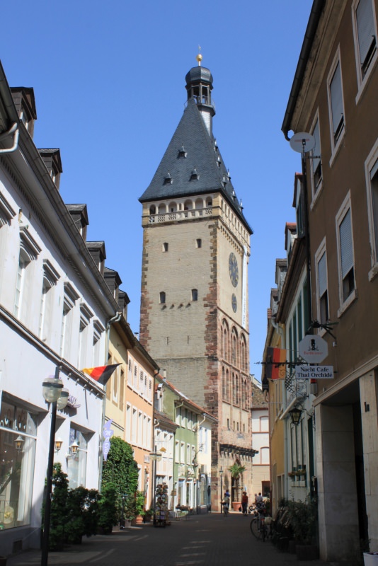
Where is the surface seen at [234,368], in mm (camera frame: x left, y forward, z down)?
(-4584, 70125, 8564)

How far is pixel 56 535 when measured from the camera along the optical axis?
14.7 m

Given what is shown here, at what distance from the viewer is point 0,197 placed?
40.1 ft

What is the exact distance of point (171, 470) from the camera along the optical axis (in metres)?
44.0

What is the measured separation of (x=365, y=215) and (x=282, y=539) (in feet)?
29.8

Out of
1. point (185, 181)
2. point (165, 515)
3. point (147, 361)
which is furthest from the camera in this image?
point (185, 181)

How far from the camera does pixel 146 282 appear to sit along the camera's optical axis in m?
69.0

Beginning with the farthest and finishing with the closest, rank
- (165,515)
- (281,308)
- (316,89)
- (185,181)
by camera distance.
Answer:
(185,181), (165,515), (281,308), (316,89)

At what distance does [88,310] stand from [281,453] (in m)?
9.48

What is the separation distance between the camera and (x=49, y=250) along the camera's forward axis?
53.4 feet

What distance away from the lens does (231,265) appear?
73000 millimetres

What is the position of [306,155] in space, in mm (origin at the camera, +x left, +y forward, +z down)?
(-2407, 14352, -2625)

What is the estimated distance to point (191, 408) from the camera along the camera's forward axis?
170 ft

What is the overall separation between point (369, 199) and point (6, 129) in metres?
6.27

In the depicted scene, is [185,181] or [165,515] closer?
[165,515]

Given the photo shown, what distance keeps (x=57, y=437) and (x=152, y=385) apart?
19971mm

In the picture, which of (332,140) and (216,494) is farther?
(216,494)

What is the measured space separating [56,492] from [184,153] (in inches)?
2575

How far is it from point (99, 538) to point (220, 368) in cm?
4544

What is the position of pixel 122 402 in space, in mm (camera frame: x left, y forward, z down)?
(2722, 28422, 4883)

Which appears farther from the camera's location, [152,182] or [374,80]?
[152,182]

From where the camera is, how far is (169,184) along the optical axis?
7481 centimetres

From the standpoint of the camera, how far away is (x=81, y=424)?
65.0 ft
